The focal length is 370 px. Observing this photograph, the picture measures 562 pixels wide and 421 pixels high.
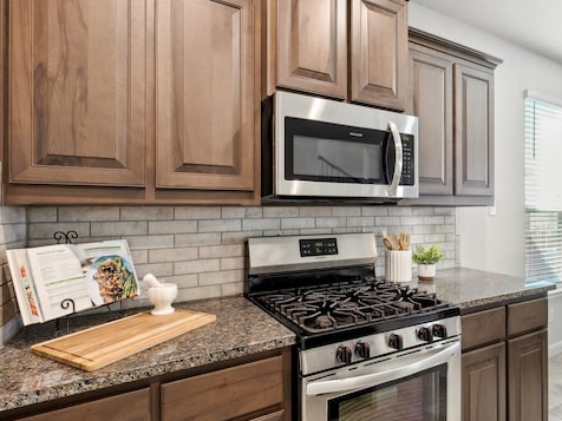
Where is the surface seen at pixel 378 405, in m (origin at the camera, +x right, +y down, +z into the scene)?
(0.38, 0.76, 1.39)

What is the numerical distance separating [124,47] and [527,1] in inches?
100

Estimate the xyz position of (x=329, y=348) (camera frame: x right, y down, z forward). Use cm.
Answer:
(17, 49, 127)

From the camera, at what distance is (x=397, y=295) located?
66.4 inches

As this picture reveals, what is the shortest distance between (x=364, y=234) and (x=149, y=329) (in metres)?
1.28

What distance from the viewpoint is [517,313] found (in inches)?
69.9

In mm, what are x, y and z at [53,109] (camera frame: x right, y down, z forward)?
(-724, -325, 1266)

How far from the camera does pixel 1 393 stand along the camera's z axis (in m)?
0.92

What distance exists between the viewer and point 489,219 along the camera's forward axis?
273cm

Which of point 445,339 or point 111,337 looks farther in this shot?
point 445,339

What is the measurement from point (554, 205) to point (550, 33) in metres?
1.48

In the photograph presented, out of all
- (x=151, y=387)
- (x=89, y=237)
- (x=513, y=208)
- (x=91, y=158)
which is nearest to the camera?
(x=151, y=387)

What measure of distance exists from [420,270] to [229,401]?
138 centimetres

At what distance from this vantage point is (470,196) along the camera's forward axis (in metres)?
2.18

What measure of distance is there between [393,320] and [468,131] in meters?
1.39

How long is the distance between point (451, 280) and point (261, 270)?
1.14 m

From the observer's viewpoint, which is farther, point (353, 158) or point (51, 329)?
point (353, 158)

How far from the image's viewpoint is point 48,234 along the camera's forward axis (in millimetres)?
1526

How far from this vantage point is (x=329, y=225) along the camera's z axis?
2102 mm

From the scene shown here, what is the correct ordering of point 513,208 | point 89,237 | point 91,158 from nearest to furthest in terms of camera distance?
point 91,158 < point 89,237 < point 513,208

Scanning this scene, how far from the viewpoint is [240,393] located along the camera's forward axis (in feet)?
3.88

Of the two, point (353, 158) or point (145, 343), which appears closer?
point (145, 343)

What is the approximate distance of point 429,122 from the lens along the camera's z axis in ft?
6.71
